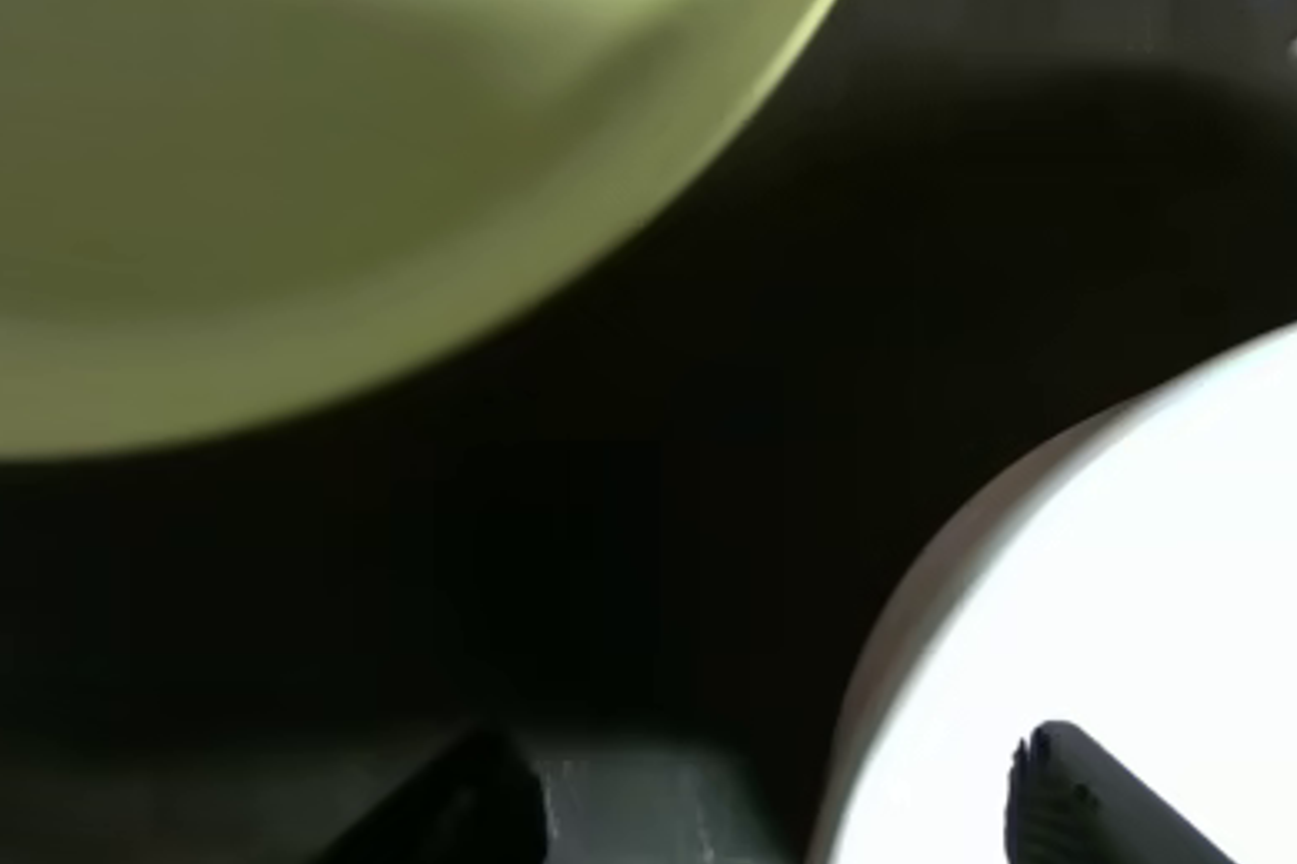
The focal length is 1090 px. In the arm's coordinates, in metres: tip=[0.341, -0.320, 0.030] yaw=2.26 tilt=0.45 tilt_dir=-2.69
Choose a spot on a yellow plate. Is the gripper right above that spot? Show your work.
Yellow plate: at (198, 85)
Spot straight below the gripper: (718, 684)
Error right in the picture: about -0.058 m
Error up in the picture: about 0.067 m
Picture right, in the arm's axes = (cos(yaw), sin(yaw)) = (cos(2.26), sin(2.26)) = (-0.636, 0.772)
Picture up, in the arm's axes = (-sin(yaw), cos(yaw)) = (-0.772, -0.636)
Move = error right * picture right + error up * picture up = -0.058 * (-0.636, 0.772) + 0.067 * (-0.772, -0.636) = (-0.015, -0.087) m
Goal = tip + move = (0.341, -0.320) + (-0.015, -0.087) = (0.326, -0.407) m
Distance to move = sqrt((-0.015)^2 + (-0.087)^2) = 0.088 m
Lined up (within 0.02 m)? 0.088 >= 0.02, so no
